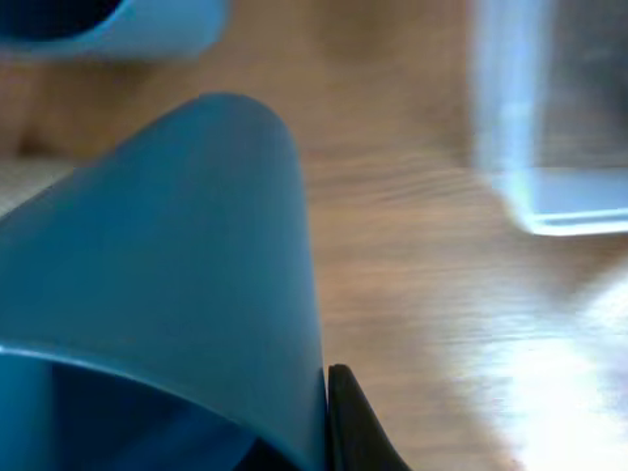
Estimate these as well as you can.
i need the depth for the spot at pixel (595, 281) I'd estimate 0.348 meters.
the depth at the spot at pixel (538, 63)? 0.294 meters.
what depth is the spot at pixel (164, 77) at I'd estimate 0.298 meters.
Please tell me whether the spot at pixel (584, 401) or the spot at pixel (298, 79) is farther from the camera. The farther one is the spot at pixel (584, 401).
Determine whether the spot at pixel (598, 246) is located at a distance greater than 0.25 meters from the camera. yes
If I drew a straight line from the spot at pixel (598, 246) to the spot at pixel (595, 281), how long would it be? About 0.032 meters.
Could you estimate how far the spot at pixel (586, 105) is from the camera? About 0.301 meters.
